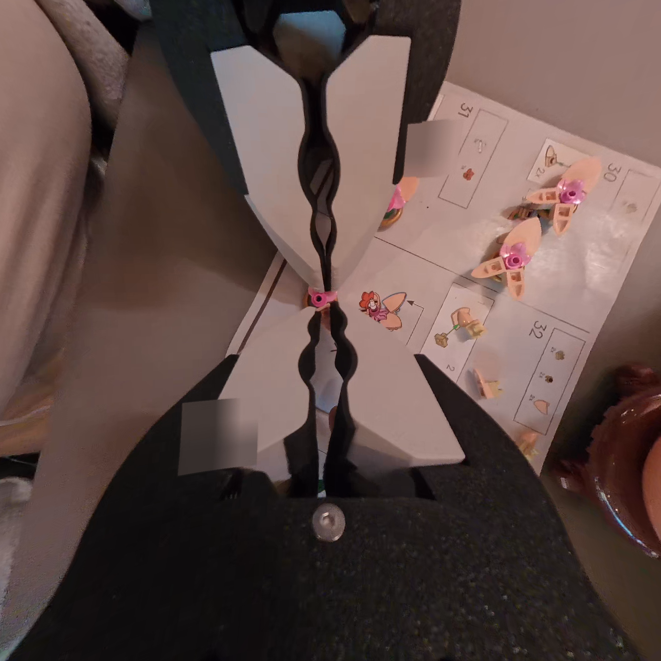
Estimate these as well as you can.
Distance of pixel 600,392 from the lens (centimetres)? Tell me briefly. From the viewpoint of this photo, pixel 600,392 is 14.6 centimetres away.
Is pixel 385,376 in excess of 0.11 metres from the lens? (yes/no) no
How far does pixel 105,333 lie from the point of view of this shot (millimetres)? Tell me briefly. The camera is separated from pixel 105,333 by 164 millimetres.
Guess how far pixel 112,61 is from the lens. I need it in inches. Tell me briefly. In this image, the depth of pixel 112,61 is roughly 6.4 inches.
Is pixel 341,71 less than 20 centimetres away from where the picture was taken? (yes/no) yes
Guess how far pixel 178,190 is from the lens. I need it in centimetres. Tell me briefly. The camera is separated from pixel 178,190 by 16.6 centimetres.
